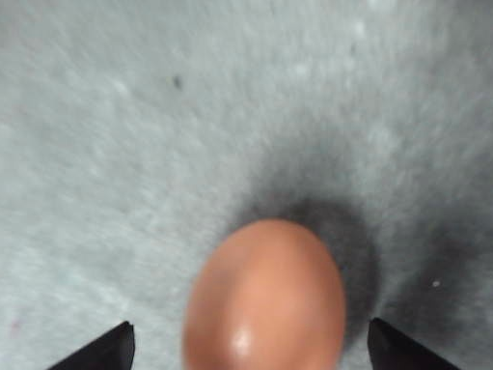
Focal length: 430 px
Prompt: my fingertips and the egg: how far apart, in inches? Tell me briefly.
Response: Straight-line range from the fingertips to the egg: 0.8 inches.

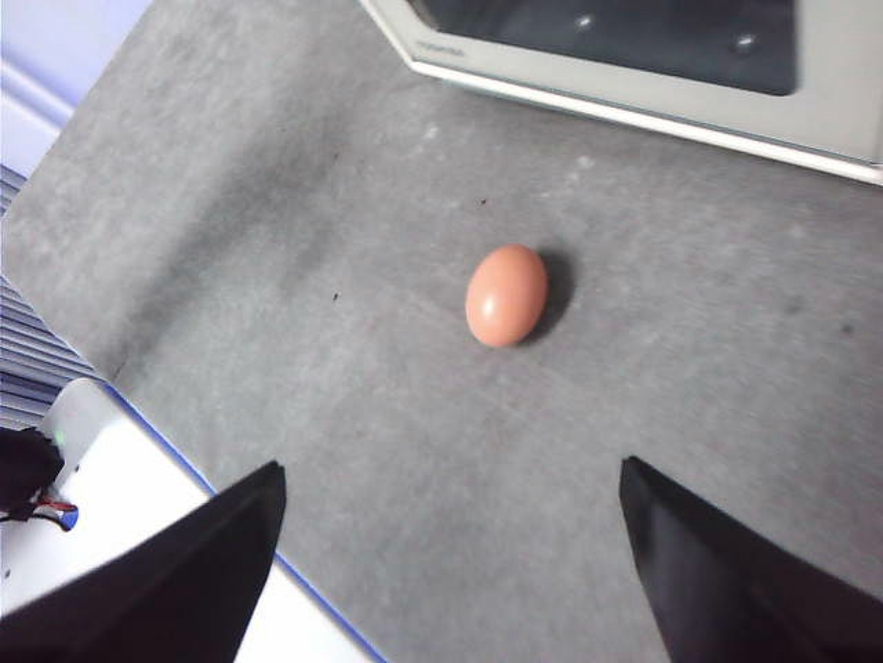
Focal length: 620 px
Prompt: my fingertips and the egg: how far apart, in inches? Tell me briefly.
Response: Straight-line range from the fingertips to the egg: 8.6 inches.

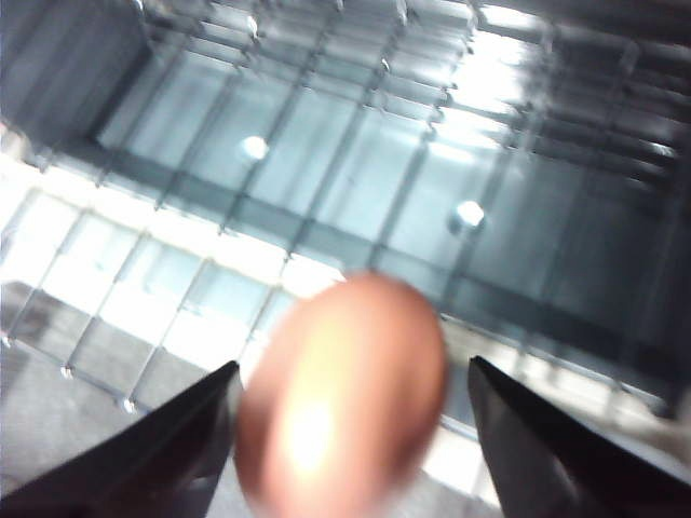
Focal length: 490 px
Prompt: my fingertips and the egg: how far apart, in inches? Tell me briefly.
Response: Straight-line range from the fingertips to the egg: 1.1 inches.

